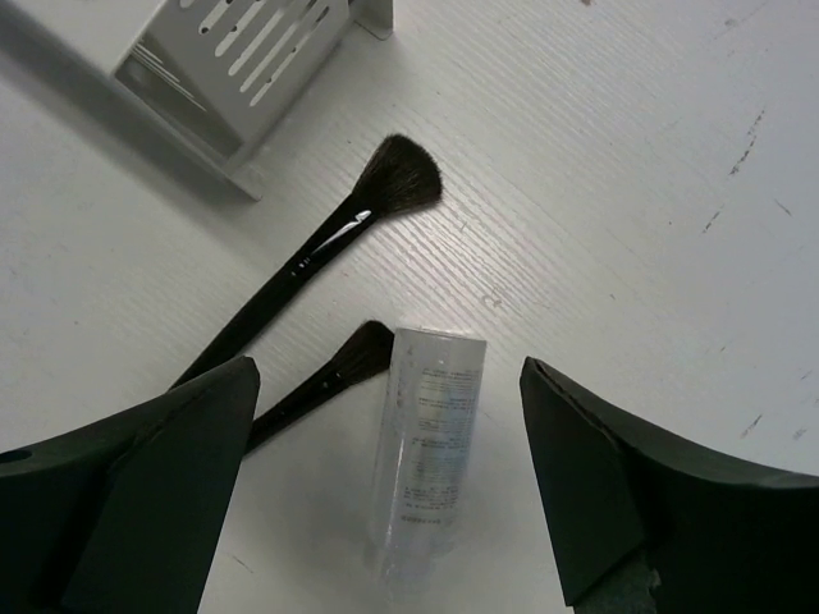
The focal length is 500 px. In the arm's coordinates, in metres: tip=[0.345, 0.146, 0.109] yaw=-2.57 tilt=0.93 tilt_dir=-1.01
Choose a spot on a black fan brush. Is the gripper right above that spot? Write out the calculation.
Black fan brush: pixel (399, 182)
Going straight down, the gripper lands at: (390, 359)
Error right in the image ≈ 0.003 m
Error up in the image ≈ 0.082 m
Image right, in the arm's axes = (cos(yaw), sin(yaw)) = (cos(-2.57), sin(-2.57)) = (-0.841, -0.541)
Image up, in the arm's axes = (-sin(yaw), cos(yaw)) = (0.541, -0.841)
Move = error right × image right + error up × image up = 0.003 × (-0.841, -0.541) + 0.082 × (0.541, -0.841) = (0.042, -0.071) m
Goal = tip + move = (0.345, 0.146) + (0.042, -0.071) = (0.387, 0.075) m
Distance to move = √(0.042² + (-0.071)²) = 0.082 m
Lined up (within 0.02 m)? 0.082 ≥ 0.02, so no
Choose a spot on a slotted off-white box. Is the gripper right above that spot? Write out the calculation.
Slotted off-white box: pixel (214, 69)
Going straight down, the gripper lands at: (390, 359)
Error right in the image ≈ -0.057 m
Error up in the image ≈ 0.095 m
Image right, in the arm's axes = (cos(yaw), sin(yaw)) = (cos(-2.57), sin(-2.57)) = (-0.841, -0.541)
Image up, in the arm's axes = (-sin(yaw), cos(yaw)) = (0.541, -0.841)
Move = error right × image right + error up × image up = -0.057 × (-0.841, -0.541) + 0.095 × (0.541, -0.841) = (0.099, -0.049) m
Goal = tip + move = (0.345, 0.146) + (0.099, -0.049) = (0.444, 0.097) m
Distance to move = √(0.099² + (-0.049)²) = 0.110 m
Lined up (within 0.02 m)? 0.110 ≥ 0.02, so no
